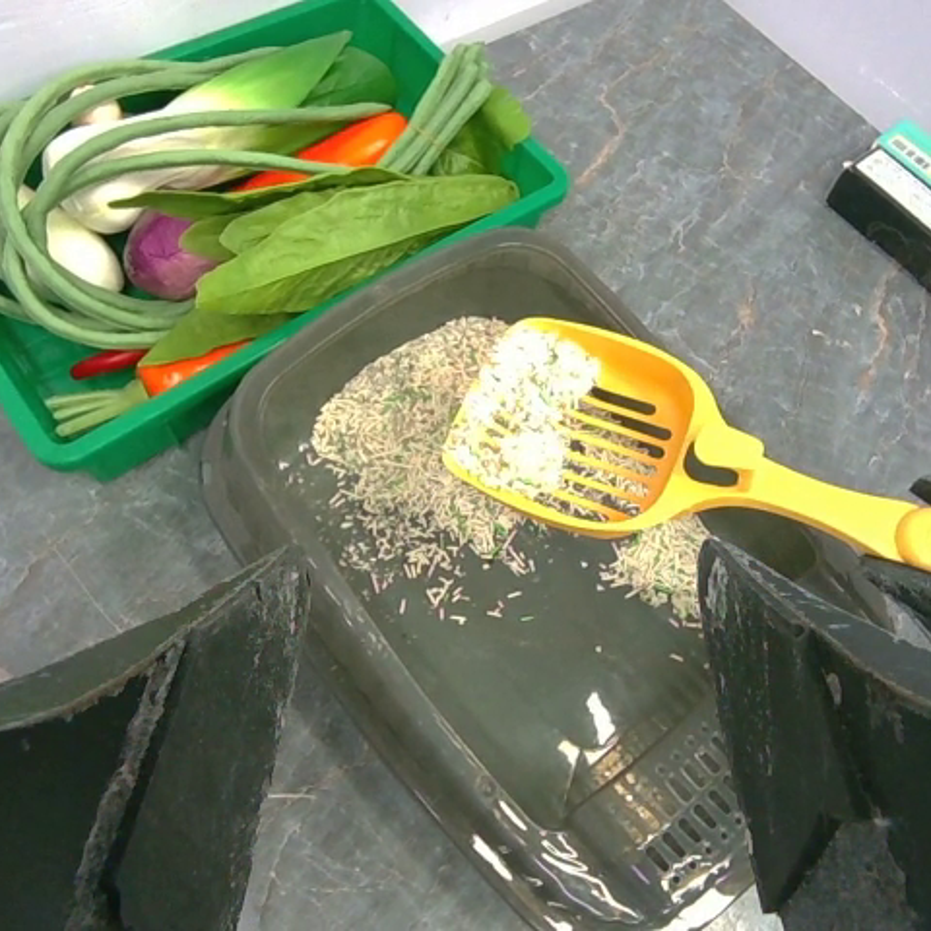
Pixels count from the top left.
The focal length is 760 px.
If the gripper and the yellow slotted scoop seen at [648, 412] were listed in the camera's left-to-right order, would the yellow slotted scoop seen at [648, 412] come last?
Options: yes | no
yes

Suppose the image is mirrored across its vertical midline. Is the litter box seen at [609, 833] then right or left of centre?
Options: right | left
left

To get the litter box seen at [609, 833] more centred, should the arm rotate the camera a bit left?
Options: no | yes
no

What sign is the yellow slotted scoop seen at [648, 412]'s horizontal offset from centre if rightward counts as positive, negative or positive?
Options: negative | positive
positive

